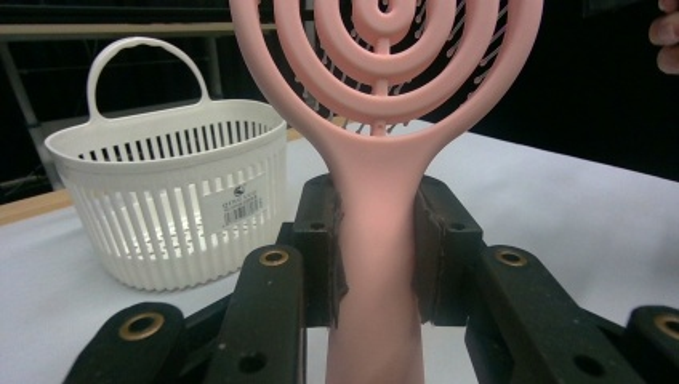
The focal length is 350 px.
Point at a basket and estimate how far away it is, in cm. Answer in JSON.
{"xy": [173, 172], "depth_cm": 19.8}
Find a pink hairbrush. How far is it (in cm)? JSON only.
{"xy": [479, 31], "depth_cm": 7.3}
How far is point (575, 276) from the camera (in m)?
0.269
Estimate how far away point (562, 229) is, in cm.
32.8
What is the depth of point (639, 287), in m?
0.260
